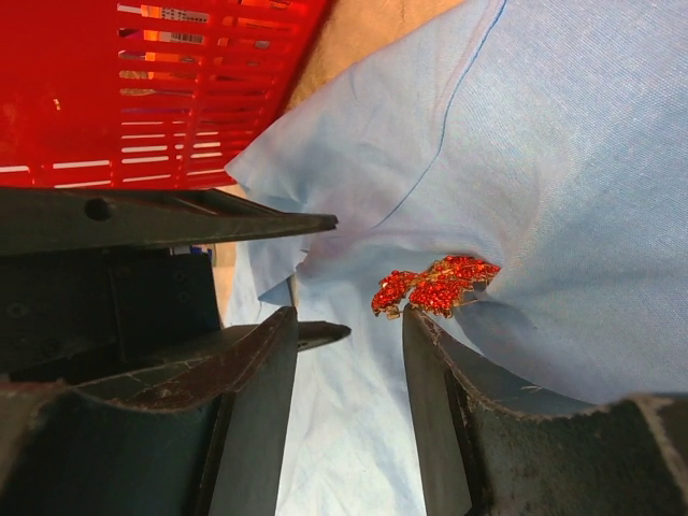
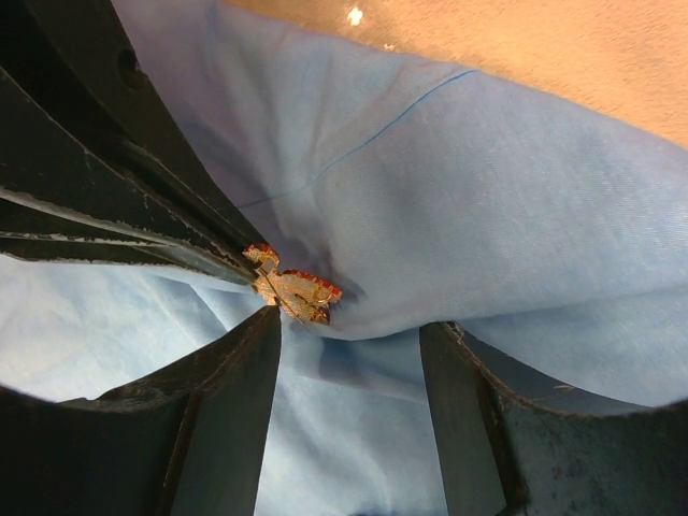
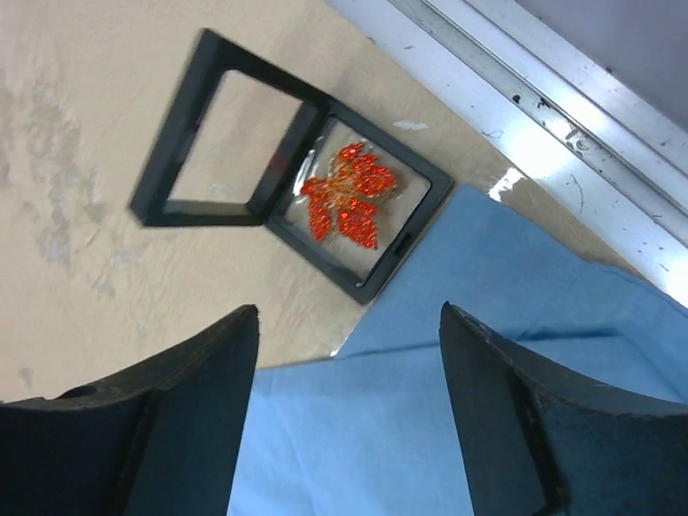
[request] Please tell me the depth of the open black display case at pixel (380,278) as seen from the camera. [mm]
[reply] 192 mm
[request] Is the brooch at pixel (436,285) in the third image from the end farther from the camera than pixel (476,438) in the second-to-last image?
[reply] Yes
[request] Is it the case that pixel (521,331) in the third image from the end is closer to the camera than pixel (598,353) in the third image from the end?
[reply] No
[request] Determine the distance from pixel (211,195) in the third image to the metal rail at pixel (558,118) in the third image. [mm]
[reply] 176 mm
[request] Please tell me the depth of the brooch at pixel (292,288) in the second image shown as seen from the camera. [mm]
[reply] 152 mm
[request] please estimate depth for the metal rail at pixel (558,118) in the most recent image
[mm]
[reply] 183 mm
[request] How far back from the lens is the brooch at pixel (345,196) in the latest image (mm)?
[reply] 183 mm
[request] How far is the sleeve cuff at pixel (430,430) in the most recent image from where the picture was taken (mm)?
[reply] 187 mm
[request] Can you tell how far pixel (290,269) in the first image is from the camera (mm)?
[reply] 291 mm
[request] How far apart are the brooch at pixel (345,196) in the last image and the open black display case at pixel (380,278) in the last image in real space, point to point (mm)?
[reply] 40 mm
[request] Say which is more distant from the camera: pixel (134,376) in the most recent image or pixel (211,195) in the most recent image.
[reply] Pixel (211,195) in the most recent image
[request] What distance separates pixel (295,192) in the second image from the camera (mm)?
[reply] 164 mm
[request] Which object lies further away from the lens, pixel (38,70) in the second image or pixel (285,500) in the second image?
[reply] Pixel (285,500) in the second image
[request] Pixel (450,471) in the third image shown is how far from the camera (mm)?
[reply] 186 mm
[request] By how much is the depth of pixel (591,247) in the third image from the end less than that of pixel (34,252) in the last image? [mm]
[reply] 184 mm
